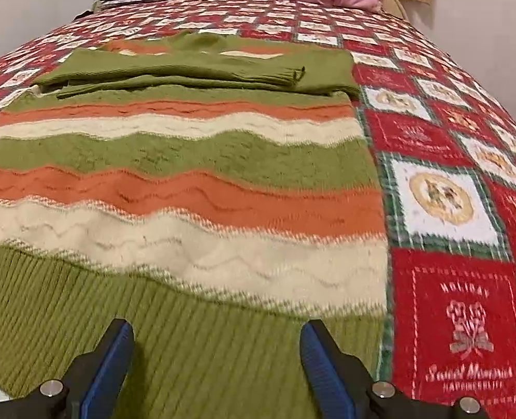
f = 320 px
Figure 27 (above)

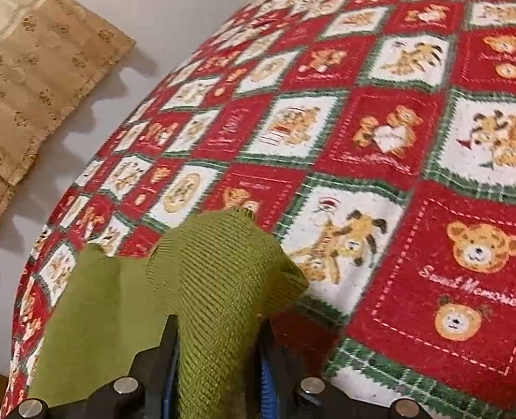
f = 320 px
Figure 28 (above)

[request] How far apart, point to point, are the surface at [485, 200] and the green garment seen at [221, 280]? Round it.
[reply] ~14 cm
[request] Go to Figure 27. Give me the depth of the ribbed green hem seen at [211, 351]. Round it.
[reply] ~12 cm
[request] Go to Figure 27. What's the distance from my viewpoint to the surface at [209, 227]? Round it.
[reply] ~16 cm
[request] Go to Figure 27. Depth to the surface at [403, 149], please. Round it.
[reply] ~24 cm
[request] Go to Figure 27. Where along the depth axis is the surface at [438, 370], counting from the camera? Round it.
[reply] ~11 cm
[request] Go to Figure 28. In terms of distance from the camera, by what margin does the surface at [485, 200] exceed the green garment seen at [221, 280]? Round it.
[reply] ~4 cm
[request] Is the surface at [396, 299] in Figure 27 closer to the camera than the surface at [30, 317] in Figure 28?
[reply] Yes
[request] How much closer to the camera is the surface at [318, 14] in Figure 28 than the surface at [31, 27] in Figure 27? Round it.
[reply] 118 cm
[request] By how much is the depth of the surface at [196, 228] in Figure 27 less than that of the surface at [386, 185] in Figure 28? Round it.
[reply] 3 cm
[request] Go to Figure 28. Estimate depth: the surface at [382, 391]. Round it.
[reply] ~11 cm
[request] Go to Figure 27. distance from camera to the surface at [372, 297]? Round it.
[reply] ~13 cm
